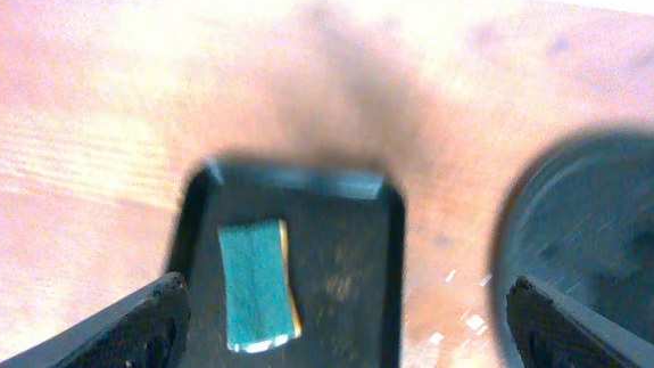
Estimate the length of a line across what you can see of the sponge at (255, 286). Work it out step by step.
Actual size ≈ 5.0 cm
Opposite edges: (226, 291), (289, 282)
Size in pixels = √((289 - 226)² + (291 - 282)²) = 64 px
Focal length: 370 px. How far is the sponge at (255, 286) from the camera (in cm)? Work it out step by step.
Depth = focal length · actual size / size in pixels = 370 · 5.0 / 64 = 28.9 cm
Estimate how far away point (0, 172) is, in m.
0.34
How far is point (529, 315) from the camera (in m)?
0.09
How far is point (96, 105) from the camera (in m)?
0.37
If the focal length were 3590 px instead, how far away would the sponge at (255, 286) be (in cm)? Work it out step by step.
Depth = focal length · actual size / size in pixels = 3590 · 5.0 / 64 = 280.5 cm
